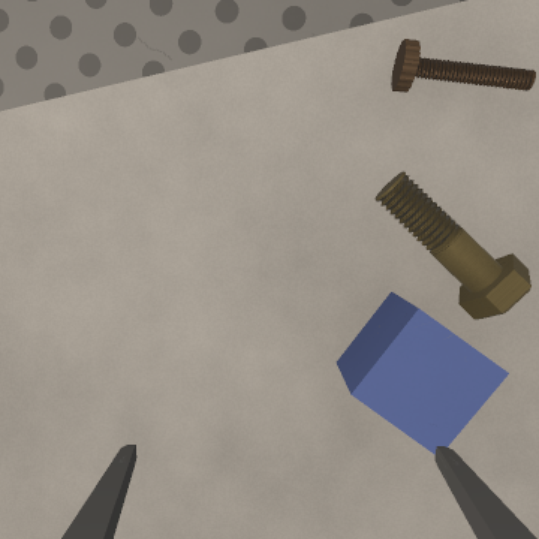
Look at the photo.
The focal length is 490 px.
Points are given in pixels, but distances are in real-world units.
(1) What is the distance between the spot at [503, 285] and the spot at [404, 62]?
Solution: 6.9 cm
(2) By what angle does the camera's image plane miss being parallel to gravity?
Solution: 84°
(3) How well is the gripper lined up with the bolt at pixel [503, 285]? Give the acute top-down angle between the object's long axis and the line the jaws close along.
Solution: 44°
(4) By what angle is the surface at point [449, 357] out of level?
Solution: 0°
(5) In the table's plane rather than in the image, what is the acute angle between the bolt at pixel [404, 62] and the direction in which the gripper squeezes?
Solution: 8°
